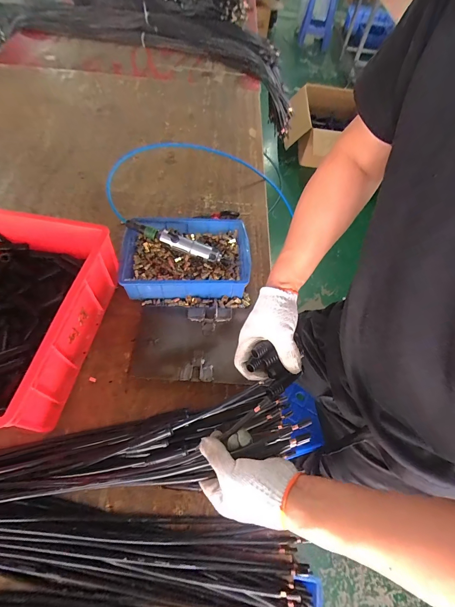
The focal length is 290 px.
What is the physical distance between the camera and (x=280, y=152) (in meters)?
2.220

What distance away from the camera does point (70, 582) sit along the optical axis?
1.363 ft

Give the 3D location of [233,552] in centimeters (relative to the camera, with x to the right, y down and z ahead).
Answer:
(0.9, 38.9, 44.7)

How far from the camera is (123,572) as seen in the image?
419 millimetres

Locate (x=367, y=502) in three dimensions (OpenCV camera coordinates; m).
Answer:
(0.149, 0.211, 0.303)

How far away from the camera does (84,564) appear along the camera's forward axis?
423 mm

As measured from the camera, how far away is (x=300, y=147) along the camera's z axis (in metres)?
2.202

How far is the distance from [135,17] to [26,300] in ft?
6.245

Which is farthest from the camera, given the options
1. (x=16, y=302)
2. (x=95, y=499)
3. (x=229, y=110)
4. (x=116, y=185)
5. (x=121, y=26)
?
(x=121, y=26)

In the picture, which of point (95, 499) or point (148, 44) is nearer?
point (95, 499)

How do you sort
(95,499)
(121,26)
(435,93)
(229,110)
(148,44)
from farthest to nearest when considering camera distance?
1. (121,26)
2. (148,44)
3. (229,110)
4. (95,499)
5. (435,93)

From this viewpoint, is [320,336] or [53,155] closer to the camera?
[320,336]

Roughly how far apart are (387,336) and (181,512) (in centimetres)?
43.4

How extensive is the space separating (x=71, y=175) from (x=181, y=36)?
1213 millimetres

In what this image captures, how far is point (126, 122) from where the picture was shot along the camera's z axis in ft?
3.790

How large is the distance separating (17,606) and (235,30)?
2270 millimetres

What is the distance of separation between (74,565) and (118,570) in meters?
0.067

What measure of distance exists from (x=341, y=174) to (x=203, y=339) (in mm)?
408

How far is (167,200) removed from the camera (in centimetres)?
88.1

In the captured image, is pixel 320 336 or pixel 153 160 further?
pixel 153 160

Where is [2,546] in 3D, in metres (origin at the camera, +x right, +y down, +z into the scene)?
(-0.334, 0.359, 0.423)

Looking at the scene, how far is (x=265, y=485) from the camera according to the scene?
324mm

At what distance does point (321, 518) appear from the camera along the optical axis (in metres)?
0.297
